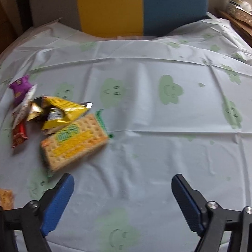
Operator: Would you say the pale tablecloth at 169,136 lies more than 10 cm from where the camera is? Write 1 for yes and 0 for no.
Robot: 1
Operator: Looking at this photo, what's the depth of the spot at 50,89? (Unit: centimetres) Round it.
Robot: Close to 25 cm.
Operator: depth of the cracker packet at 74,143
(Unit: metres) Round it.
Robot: 0.17 m or so.
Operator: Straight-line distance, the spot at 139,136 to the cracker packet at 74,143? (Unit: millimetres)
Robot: roughly 87 mm
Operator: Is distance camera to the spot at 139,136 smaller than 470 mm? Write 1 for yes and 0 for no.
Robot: 1
